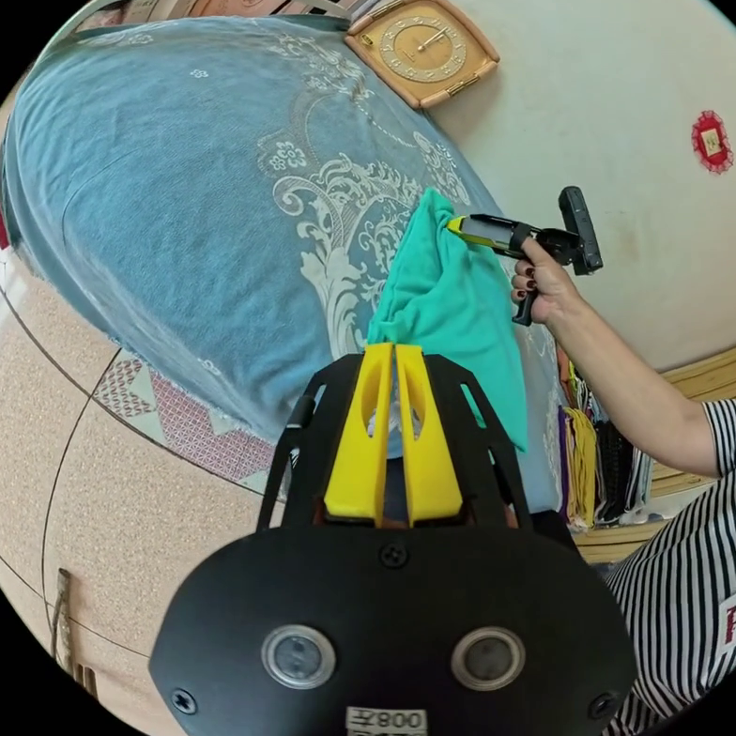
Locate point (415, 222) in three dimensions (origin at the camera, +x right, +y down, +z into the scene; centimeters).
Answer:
(8.4, -26.8, 43.6)

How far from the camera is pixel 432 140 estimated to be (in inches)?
29.22

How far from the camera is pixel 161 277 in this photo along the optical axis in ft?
0.60

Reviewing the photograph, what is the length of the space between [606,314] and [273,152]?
2.12 metres

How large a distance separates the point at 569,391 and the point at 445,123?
4.991 feet

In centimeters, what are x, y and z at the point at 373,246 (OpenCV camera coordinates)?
(0.5, -18.1, 36.8)

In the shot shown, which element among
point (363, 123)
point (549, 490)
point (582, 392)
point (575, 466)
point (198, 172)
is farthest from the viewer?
point (582, 392)

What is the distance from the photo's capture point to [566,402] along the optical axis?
118.1 cm

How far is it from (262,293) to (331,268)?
99 millimetres

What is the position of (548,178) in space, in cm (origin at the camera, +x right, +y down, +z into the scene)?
(88.0, -93.8, 89.1)

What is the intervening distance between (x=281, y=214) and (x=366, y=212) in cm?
16.6

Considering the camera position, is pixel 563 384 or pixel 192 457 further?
pixel 563 384

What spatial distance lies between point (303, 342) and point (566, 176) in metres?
1.49

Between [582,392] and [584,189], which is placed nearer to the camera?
[584,189]

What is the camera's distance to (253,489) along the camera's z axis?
0.85 meters

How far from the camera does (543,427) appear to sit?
2.508 feet

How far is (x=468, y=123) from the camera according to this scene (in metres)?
0.83

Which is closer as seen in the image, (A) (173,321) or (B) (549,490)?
(A) (173,321)

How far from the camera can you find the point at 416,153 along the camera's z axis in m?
0.60

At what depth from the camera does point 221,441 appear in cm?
81.9

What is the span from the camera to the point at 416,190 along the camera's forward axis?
0.53 m

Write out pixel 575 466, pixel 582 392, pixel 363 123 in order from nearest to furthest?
pixel 363 123 → pixel 575 466 → pixel 582 392

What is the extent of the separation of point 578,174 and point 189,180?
1549 millimetres
